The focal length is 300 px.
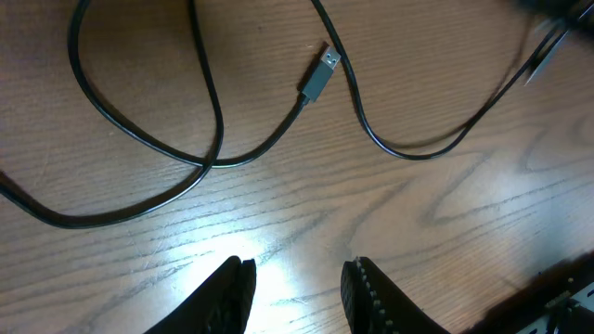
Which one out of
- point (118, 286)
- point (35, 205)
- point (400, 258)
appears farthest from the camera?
point (400, 258)

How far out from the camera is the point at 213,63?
19.7 cm

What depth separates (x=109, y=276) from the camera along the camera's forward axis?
19.4 cm

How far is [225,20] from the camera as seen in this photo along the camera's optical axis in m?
0.196

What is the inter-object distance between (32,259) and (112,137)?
0.279 ft

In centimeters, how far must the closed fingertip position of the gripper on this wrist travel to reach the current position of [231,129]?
13.6

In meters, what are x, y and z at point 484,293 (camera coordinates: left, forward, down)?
(-0.213, 0.343, 0.145)

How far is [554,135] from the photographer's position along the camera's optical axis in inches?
13.63

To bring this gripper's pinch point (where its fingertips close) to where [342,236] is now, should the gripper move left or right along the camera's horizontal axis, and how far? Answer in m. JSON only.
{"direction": "right", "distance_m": 0.037}

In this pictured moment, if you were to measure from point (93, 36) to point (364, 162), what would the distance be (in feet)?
0.669

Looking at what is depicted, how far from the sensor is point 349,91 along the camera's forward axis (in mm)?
238

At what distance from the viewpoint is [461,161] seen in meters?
0.295

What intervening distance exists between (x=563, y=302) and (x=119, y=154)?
0.490 metres

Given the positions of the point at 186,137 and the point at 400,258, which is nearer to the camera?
the point at 186,137

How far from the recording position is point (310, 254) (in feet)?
0.812

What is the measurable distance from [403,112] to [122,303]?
25.7 centimetres

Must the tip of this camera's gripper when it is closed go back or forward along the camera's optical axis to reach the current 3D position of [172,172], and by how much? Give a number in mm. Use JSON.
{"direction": "forward", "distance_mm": 103}

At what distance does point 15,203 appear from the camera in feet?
0.550

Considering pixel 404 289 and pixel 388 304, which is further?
pixel 404 289

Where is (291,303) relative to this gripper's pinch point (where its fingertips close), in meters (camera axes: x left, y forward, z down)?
(0.005, 0.153, 0.079)

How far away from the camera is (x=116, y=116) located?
18.1 centimetres

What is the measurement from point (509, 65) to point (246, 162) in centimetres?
28.2

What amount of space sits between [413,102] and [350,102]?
0.210ft

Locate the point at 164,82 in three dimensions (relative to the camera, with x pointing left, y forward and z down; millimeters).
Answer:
(84, 188, -54)

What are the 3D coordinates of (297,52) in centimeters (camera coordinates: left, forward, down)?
(0.1, 21.7, -8.3)

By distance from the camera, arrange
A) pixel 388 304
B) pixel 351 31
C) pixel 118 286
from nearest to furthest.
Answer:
pixel 388 304 < pixel 118 286 < pixel 351 31

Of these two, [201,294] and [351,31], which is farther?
[351,31]
